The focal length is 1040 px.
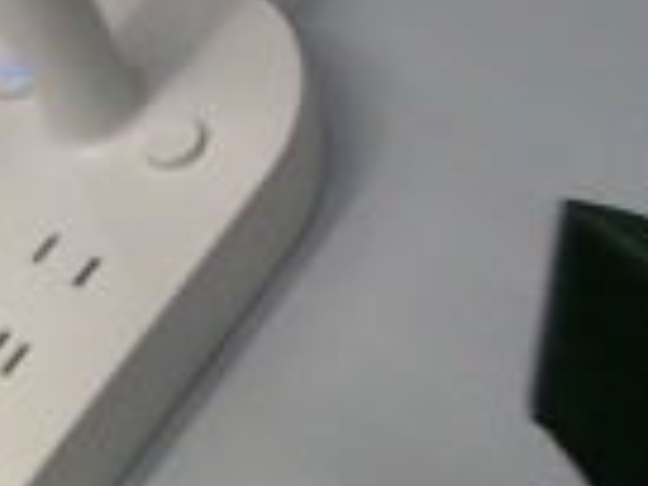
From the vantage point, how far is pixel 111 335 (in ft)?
0.69

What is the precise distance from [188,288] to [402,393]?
0.05 metres

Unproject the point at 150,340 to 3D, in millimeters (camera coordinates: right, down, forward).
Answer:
(-35, 20, 211)

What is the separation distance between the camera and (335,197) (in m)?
0.26

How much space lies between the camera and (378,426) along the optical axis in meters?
0.22

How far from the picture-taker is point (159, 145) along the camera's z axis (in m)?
0.23

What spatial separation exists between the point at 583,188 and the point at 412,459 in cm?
7.3

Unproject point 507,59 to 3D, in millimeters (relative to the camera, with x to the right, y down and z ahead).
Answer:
(44, -46, 270)

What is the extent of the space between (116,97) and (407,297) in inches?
3.09

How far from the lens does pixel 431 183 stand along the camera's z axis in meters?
0.25

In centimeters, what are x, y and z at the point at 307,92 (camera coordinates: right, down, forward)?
(-0.4, -3.4, 24.1)

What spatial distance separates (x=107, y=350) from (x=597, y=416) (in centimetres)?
12.7

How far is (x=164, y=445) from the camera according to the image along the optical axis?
0.746 ft

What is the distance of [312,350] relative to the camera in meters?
0.23

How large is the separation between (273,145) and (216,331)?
0.141 feet

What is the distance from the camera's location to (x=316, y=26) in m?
0.29

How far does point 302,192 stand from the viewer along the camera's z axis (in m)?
0.24
